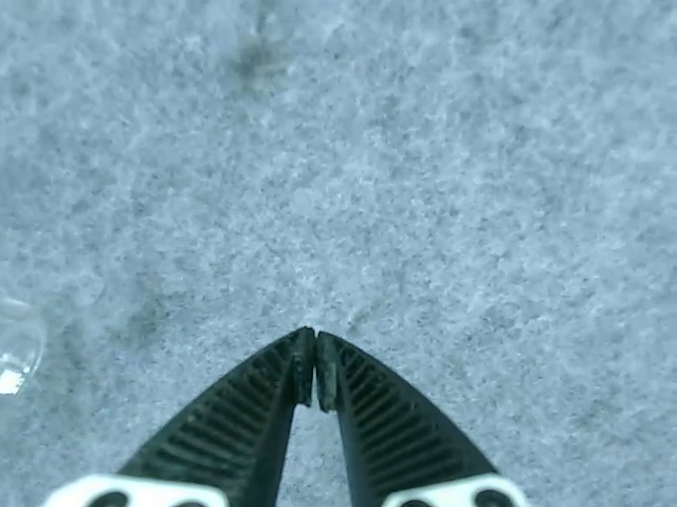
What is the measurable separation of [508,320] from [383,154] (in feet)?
0.209

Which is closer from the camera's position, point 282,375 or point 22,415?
point 282,375

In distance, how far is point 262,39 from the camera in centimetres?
12.5

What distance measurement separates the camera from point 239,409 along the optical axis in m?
0.095

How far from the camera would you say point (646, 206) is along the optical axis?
13.7cm

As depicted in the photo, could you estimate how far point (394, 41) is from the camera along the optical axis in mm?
125

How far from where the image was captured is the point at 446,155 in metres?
0.134

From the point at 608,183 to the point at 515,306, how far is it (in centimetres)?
4.4

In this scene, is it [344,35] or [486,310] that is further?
[486,310]

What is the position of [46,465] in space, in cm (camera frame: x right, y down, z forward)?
(-10.3, 7.2, 16.1)

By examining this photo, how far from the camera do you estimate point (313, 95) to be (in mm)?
129

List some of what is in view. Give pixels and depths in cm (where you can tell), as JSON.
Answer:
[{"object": "clear transparent bottle", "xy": [12, 358]}, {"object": "grey fuzzy carpet", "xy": [476, 158], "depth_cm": 13.4}]

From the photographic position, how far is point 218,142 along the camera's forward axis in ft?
0.434

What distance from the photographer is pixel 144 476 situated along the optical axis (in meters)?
0.076

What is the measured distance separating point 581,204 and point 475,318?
4.5 cm

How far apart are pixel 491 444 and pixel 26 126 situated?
0.558 feet

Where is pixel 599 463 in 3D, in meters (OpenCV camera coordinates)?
(0.084, 0.070, 0.161)

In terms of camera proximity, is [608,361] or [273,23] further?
[608,361]
